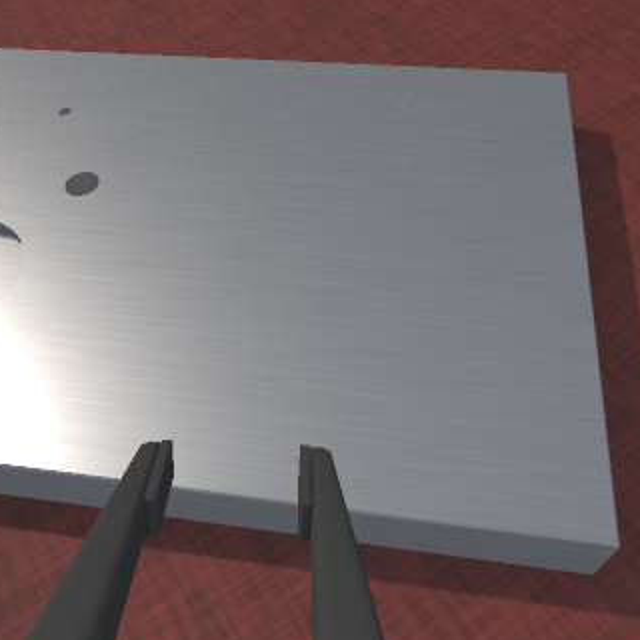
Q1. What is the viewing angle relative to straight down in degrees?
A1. 36 degrees

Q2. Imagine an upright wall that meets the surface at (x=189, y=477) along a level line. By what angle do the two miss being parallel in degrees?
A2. 89 degrees

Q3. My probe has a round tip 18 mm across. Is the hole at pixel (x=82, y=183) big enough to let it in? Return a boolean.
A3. false

